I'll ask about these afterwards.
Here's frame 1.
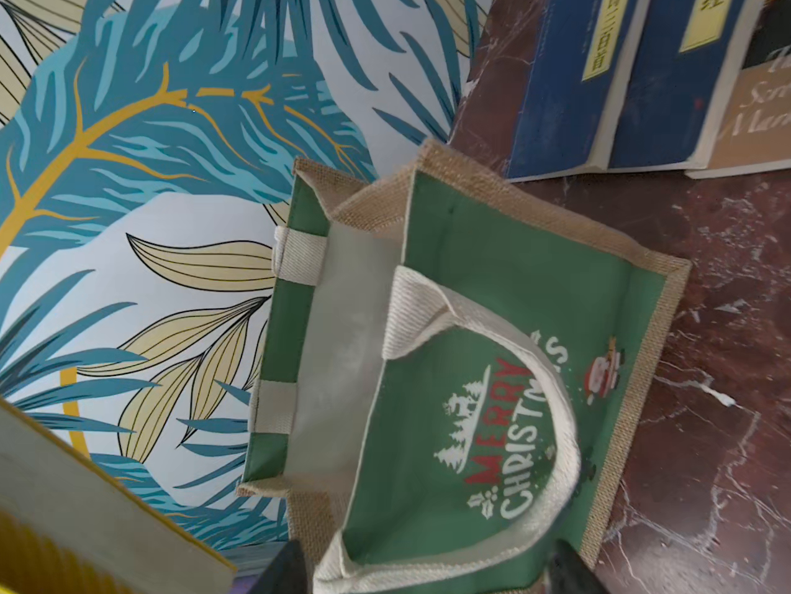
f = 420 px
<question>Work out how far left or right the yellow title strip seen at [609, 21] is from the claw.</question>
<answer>right by 0.161 metres</answer>
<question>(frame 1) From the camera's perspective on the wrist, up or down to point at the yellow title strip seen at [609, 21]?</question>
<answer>up</answer>
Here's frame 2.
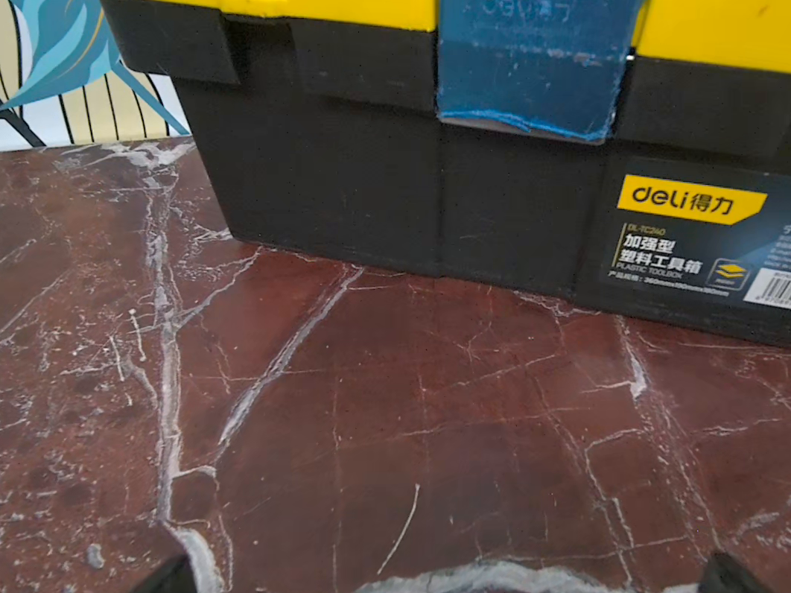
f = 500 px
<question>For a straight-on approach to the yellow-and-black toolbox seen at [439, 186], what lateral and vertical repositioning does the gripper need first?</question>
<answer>left by 0.004 metres, up by 0.025 metres</answer>
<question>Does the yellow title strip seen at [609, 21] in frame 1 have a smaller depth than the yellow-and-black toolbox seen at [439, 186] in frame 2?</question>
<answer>no</answer>
